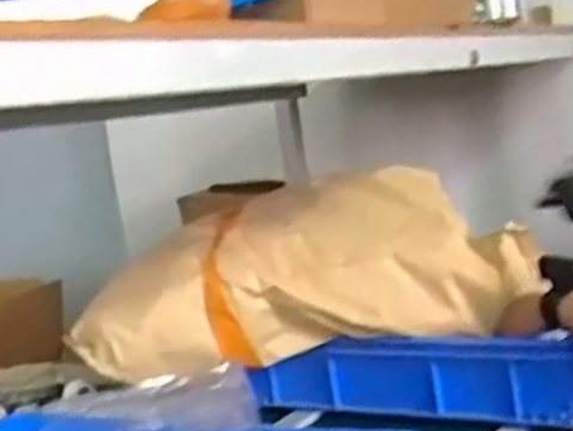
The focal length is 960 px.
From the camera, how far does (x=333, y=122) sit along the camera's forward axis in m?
2.179

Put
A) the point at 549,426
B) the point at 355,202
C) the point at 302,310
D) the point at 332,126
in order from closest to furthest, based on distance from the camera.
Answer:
the point at 549,426, the point at 302,310, the point at 355,202, the point at 332,126

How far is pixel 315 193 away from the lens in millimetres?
1554

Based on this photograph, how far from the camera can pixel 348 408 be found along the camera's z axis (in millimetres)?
1438

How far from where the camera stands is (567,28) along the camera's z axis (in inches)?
74.48

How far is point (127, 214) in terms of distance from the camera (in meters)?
2.680

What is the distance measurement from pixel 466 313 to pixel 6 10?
2.561ft

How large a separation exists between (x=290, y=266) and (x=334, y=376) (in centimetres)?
19.2

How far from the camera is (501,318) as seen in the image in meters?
1.294

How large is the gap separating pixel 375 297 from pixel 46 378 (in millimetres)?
775

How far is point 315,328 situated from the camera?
139.2 centimetres

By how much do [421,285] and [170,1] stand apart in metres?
0.641

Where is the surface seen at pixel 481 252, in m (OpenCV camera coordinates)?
(0.278, 0.053, 1.351)

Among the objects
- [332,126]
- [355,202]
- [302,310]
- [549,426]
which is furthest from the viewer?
[332,126]

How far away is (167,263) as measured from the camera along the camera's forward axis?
139.1 cm

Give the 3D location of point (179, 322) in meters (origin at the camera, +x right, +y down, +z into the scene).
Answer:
(-0.151, 0.151, 1.346)

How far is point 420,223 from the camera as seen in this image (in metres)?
1.411

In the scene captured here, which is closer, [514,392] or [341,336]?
[514,392]

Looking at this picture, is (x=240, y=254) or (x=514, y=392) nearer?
(x=514, y=392)

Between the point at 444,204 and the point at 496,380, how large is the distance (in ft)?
0.964

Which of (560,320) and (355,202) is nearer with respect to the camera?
(560,320)

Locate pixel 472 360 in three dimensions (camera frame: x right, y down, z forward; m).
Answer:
(0.249, 0.194, 1.267)

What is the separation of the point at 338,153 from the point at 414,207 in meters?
0.767
